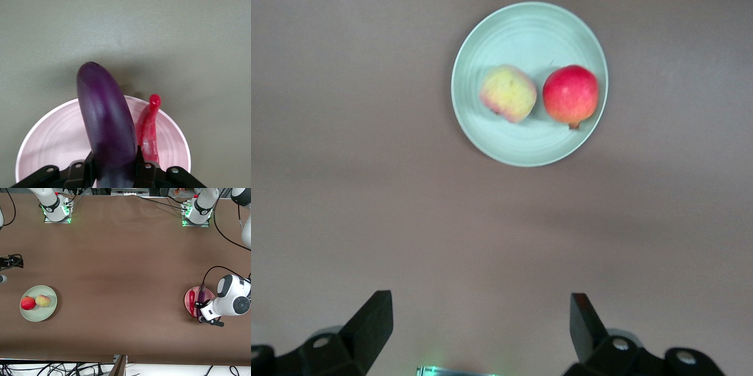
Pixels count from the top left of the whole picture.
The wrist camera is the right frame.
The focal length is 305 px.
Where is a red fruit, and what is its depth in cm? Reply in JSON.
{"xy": [570, 95], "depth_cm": 39.7}
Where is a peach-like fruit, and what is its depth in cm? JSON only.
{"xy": [508, 92], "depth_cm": 41.0}
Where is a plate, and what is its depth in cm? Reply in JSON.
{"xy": [525, 31], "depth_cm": 42.9}
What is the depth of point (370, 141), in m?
0.48
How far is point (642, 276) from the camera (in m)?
0.58
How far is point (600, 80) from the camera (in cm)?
43.9
